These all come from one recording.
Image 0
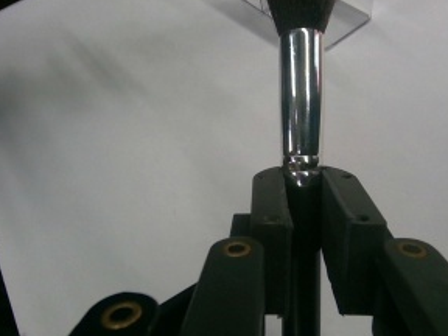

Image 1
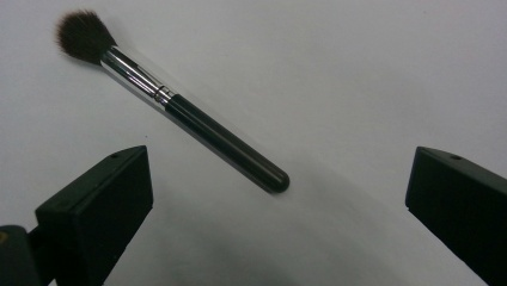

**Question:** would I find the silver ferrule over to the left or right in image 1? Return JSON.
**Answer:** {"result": "left"}

